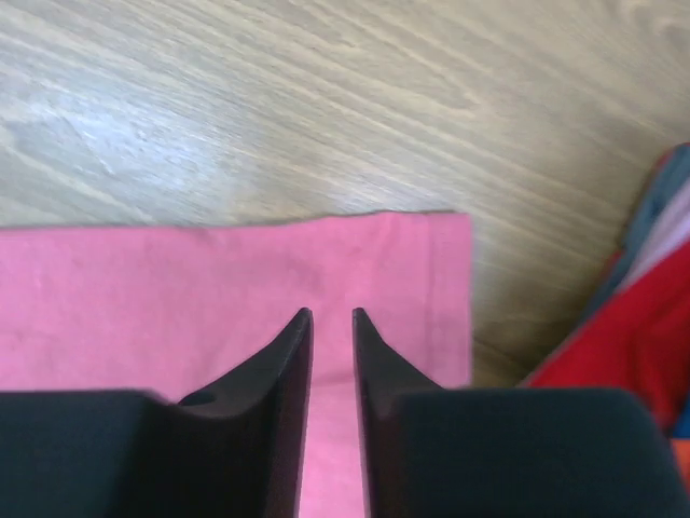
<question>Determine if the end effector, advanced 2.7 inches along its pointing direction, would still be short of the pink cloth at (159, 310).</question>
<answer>Nope</answer>
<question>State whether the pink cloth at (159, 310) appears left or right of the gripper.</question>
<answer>Left</answer>
